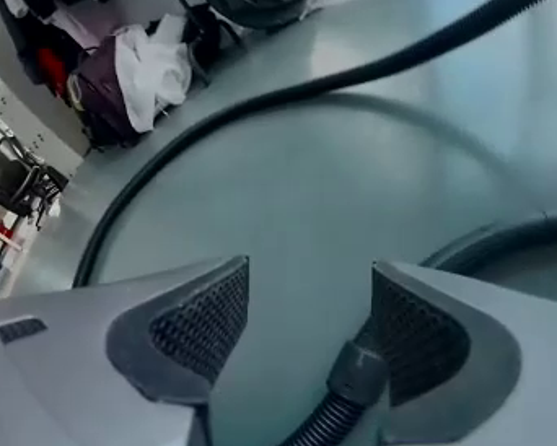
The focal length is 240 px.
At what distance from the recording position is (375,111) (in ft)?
1.16

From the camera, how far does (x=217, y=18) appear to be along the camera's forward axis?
2.912 feet

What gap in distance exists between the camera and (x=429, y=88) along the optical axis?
0.31 metres

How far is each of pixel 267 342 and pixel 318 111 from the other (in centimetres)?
38.7

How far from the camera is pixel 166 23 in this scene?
0.80 meters

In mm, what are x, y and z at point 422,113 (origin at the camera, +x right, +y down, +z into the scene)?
(216, -154, 302)

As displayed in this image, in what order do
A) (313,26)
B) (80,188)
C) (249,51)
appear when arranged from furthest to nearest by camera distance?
(80,188) → (249,51) → (313,26)

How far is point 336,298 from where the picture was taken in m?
0.27

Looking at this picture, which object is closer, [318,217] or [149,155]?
[318,217]

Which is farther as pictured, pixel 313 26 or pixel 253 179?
pixel 313 26

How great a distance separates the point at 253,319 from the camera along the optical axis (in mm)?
315

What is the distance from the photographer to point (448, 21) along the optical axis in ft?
1.12

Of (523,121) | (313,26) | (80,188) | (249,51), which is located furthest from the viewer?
(80,188)

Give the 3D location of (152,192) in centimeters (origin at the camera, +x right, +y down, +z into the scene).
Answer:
(-33.7, -6.6, 63.3)

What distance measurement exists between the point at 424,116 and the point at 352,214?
18.4 cm

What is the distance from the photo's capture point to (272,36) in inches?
31.94

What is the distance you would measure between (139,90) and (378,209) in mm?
964

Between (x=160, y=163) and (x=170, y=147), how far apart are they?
0.180 feet

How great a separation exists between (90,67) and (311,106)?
3.066ft

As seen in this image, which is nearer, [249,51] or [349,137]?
[349,137]

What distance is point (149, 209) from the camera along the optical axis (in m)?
0.60

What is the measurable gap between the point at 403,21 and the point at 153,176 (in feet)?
2.65

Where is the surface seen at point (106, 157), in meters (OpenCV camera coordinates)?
(-0.863, -0.273, 1.088)
